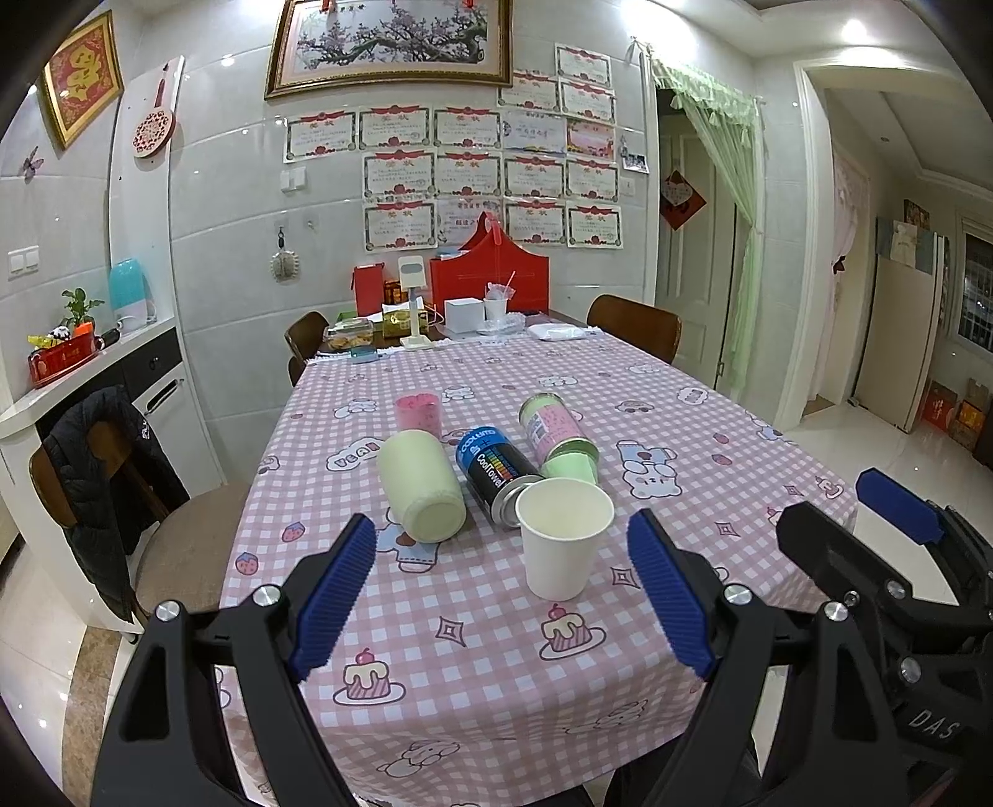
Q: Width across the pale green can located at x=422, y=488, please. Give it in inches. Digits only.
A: 2.8
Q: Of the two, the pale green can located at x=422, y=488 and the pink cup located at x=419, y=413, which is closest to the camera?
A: pale green can
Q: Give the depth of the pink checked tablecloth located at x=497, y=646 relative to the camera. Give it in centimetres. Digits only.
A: 25.2
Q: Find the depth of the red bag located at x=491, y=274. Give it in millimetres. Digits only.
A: 1247
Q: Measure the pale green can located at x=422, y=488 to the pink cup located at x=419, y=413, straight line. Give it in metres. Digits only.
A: 0.168
